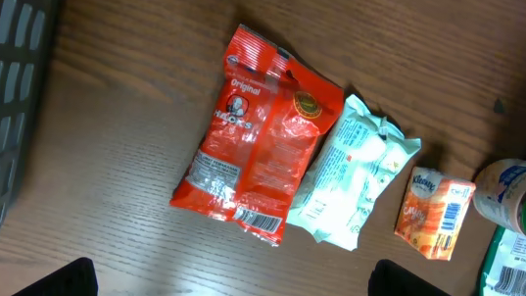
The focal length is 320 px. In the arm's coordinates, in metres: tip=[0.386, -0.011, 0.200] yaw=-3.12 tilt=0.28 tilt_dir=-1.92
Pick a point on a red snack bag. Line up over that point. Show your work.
Red snack bag: pixel (257, 134)
Going straight down, the gripper lands at: (207, 163)
Offset right in the image: about 0.042 m
Offset up in the image: about 0.024 m
Image right, in the arm's axes = (cos(yaw), sin(yaw)) = (cos(-3.12), sin(-3.12)) = (-1.000, -0.022)
Image up, in the arm's axes = (-sin(yaw), cos(yaw)) = (0.022, -1.000)
Move = offset right * image right + offset up * image up = 0.042 * (-1.000, -0.022) + 0.024 * (0.022, -1.000) = (-0.041, -0.025) m
Target = tip + move = (0.386, -0.011) + (-0.041, -0.025) = (0.345, -0.036) m
Length of the move = sqrt((-0.041)^2 + (-0.025)^2) = 0.048 m
Lined up before the move (within 0.02 m)? 0.048 >= 0.02, so no
